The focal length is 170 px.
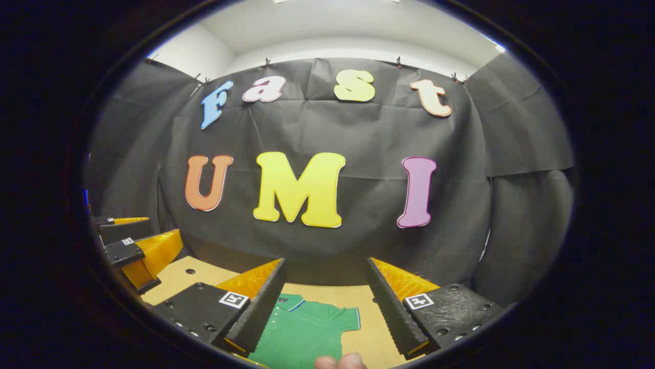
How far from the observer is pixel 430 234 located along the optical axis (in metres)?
0.57

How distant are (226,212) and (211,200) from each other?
4.30 inches

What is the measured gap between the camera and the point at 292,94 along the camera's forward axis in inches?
26.30

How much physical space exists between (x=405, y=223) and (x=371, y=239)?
0.484 ft

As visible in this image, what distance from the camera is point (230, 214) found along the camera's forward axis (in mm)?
602

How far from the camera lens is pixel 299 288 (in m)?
0.59

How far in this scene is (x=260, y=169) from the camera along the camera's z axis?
0.62 metres

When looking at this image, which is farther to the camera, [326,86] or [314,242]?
[326,86]

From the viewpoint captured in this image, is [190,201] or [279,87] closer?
[190,201]

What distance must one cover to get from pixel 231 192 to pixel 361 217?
1.777 feet

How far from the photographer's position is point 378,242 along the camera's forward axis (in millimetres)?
586

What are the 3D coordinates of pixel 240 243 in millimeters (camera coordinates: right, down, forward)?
(-371, 263, 591)

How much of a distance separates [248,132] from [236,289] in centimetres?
73.4

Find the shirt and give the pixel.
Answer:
[302,330]

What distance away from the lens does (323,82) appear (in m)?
0.66

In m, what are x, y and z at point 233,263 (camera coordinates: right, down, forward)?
(-0.444, 0.395, 0.598)

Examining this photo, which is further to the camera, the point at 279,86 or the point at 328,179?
the point at 279,86

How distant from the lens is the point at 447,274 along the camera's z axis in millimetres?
516
